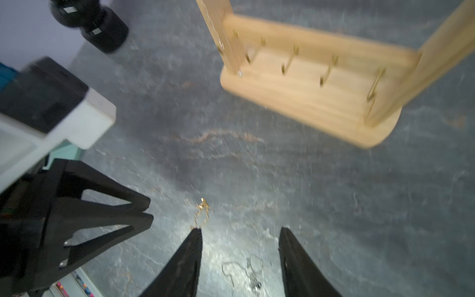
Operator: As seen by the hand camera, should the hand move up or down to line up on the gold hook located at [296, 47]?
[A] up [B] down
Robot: A
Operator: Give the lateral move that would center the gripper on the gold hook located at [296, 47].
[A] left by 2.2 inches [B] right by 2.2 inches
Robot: B
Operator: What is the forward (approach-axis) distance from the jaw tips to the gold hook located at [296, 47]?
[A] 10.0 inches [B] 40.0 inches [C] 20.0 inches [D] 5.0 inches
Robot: D
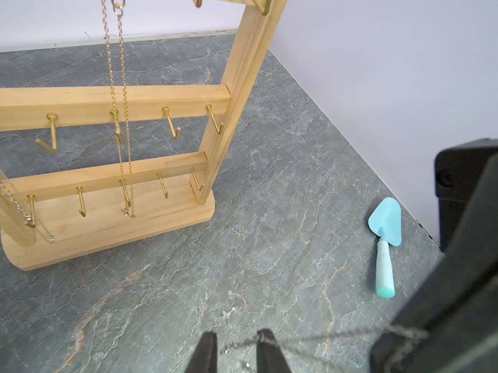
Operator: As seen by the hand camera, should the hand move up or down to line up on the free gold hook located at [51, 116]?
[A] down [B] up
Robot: B
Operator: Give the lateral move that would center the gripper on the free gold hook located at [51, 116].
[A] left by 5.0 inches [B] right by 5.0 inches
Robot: A
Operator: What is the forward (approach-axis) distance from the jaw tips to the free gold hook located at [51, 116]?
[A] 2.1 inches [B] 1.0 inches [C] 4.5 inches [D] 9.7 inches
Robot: C
